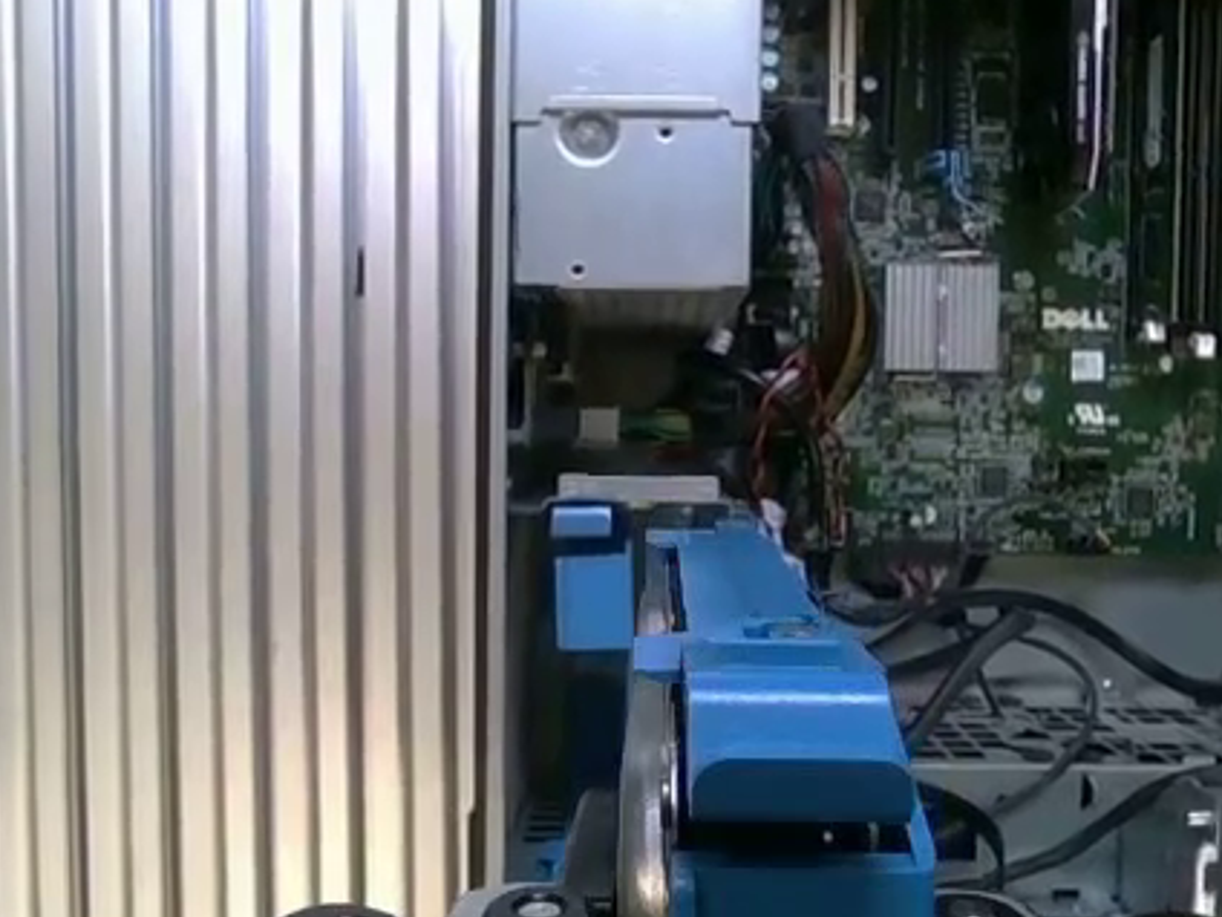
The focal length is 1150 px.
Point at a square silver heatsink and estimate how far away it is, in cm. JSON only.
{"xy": [943, 321], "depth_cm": 44.1}
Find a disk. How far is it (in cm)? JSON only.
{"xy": [776, 739], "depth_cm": 10.1}
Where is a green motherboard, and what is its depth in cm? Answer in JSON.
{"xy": [1010, 131], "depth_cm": 44.4}
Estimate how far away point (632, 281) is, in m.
0.30
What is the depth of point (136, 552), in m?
0.47
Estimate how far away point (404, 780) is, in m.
0.47
